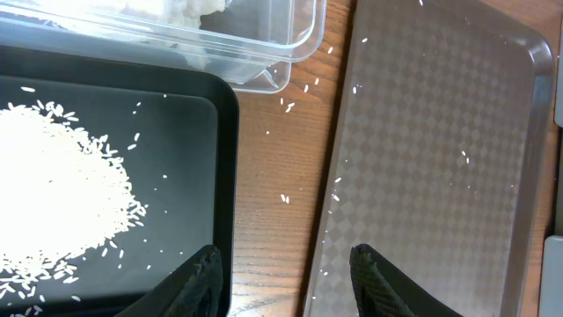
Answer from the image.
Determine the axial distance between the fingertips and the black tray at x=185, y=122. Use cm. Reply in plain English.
14.4 centimeters ahead.

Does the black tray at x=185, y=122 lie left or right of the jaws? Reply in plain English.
My answer: left.

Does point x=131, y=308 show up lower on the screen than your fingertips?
Yes.

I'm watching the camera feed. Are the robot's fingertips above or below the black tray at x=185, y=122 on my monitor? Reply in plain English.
The robot's fingertips appear below the black tray at x=185, y=122 in the photo.

